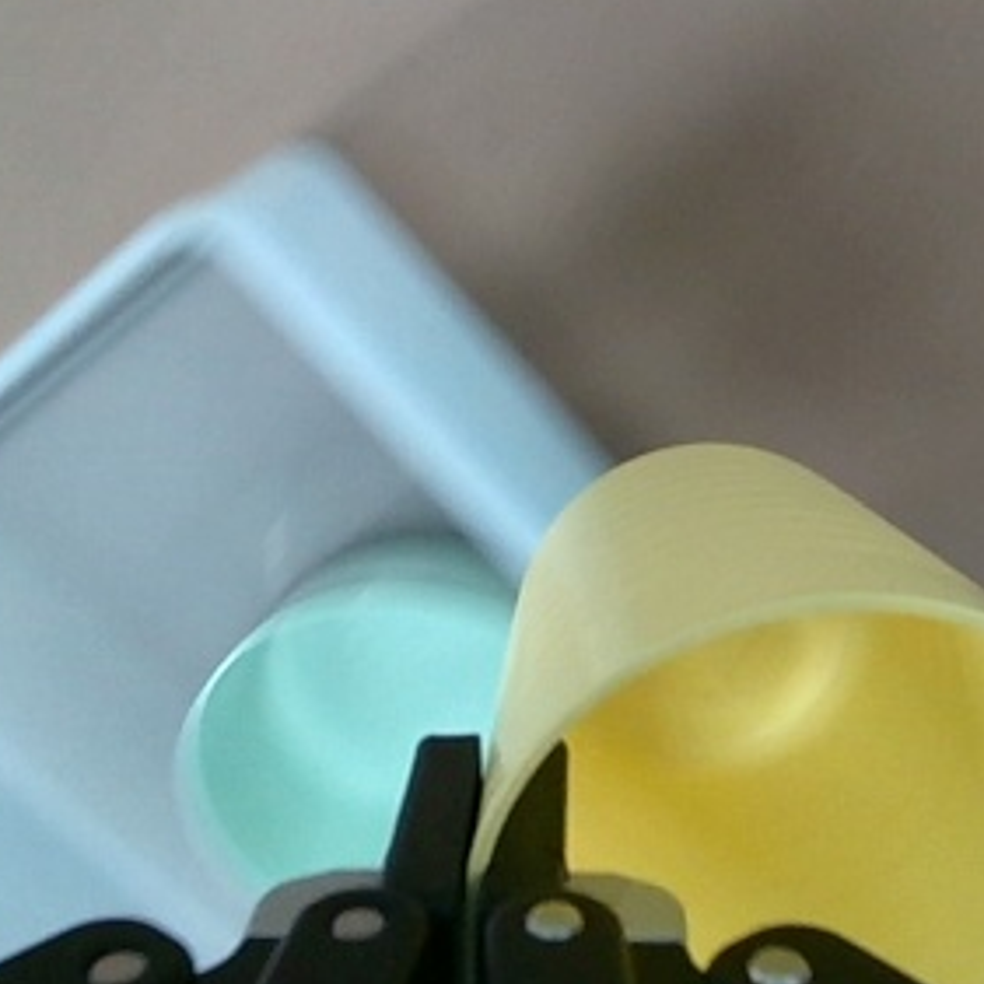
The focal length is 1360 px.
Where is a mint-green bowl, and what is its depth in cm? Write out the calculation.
Position in the image: (323, 688)
Edge pixels: (217, 864), (471, 552)
Apparent size = √((471 - 217)² + (864 - 552)²) = 402 px
True size ≈ 11.3 cm
Depth = focal length · true size / apparent size = 1360 · 11.3 / 402 = 38.2 cm
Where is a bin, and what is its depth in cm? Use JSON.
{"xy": [393, 271], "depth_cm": 37.0}
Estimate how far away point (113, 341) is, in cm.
37.9
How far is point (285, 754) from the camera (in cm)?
40.2
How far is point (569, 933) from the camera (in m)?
0.116
